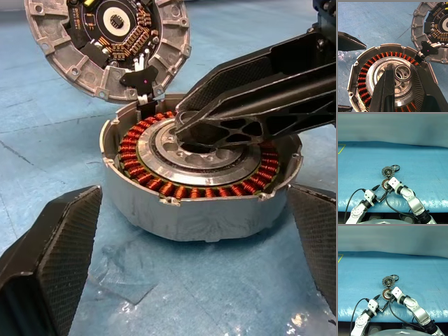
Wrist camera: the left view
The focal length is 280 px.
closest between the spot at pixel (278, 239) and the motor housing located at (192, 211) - the motor housing located at (192, 211)
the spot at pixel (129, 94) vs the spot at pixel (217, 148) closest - the spot at pixel (217, 148)
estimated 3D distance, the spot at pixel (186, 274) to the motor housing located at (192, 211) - 2.8 centimetres
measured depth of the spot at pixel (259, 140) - 12.3 centimetres
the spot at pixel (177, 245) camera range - 12.6 centimetres
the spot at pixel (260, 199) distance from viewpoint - 10.8 centimetres
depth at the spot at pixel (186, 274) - 11.4 centimetres
